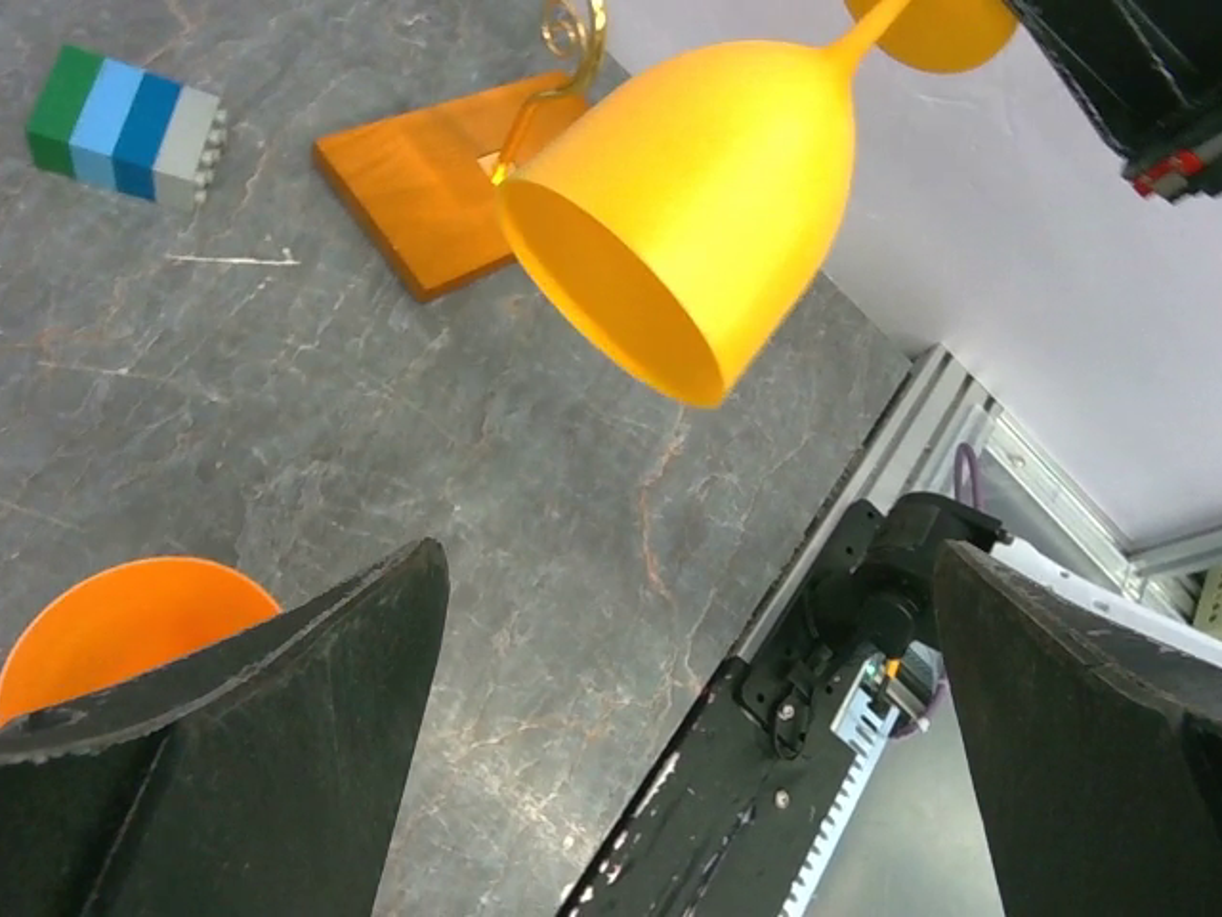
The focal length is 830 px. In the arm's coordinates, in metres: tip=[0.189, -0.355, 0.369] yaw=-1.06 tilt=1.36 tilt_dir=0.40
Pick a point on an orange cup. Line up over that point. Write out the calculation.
Orange cup: pixel (159, 606)
Spot straight below the gripper: (388, 760)
Offset right in the image ≈ -0.105 m
Offset up in the image ≈ 0.035 m
Image right, in the arm's axes = (cos(yaw), sin(yaw)) = (cos(-1.06), sin(-1.06)) = (0.489, -0.872)
Image up, in the arm's axes = (-sin(yaw), cos(yaw)) = (0.872, 0.489)
Move = offset right × image right + offset up × image up = -0.105 × (0.489, -0.872) + 0.035 × (0.872, 0.489) = (-0.021, 0.109) m
New position = tip + move = (0.189, -0.355) + (-0.021, 0.109) = (0.168, -0.246) m
Distance to move = √((-0.021)² + 0.109²) = 0.111 m
Lined up to begin with (within 0.02 m)? 0.111 ≥ 0.02, so no
